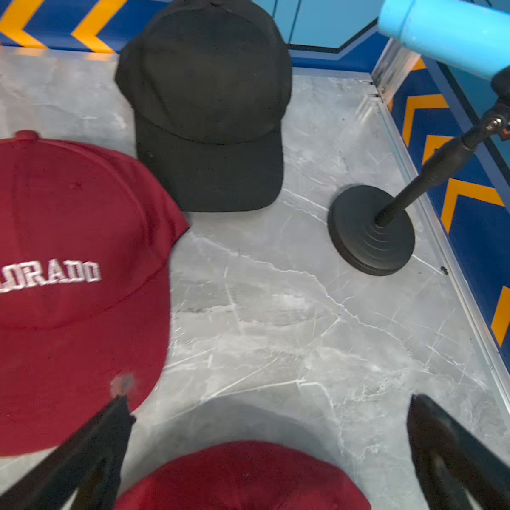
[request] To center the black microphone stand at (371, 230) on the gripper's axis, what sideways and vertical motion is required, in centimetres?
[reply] right by 12.1cm / down by 4.8cm
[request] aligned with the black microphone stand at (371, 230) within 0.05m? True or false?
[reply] false
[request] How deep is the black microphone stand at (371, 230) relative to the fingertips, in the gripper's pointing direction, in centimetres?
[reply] 25.9cm
